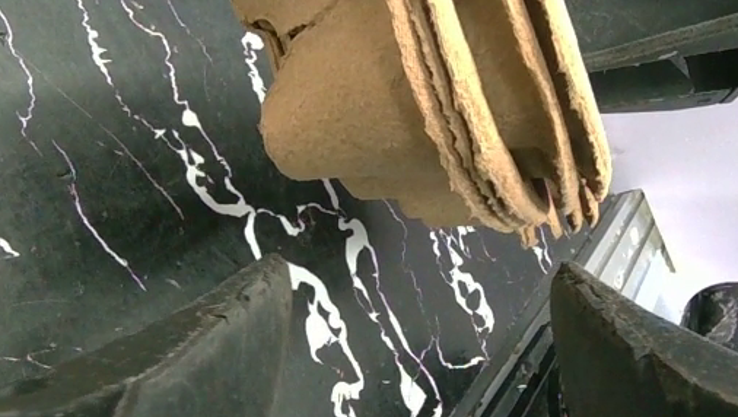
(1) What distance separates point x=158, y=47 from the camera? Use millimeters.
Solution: 242
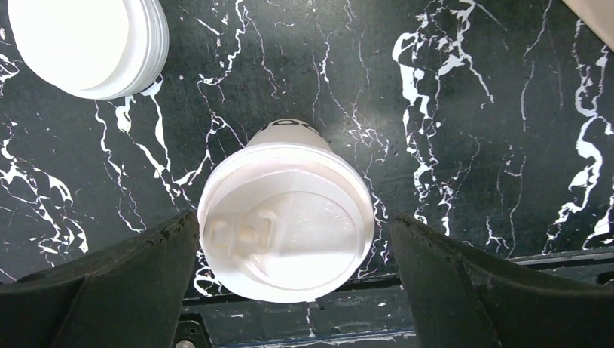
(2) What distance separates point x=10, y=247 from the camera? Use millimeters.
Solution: 289
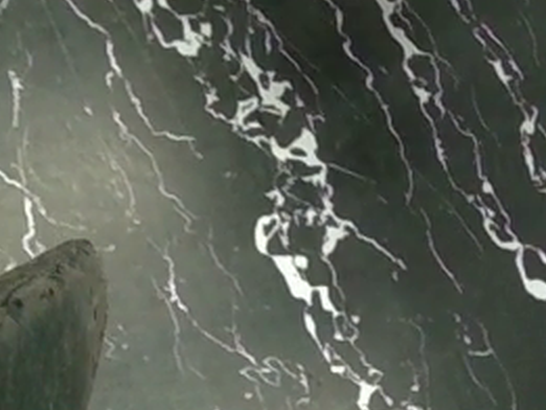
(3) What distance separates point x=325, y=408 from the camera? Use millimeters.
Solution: 473
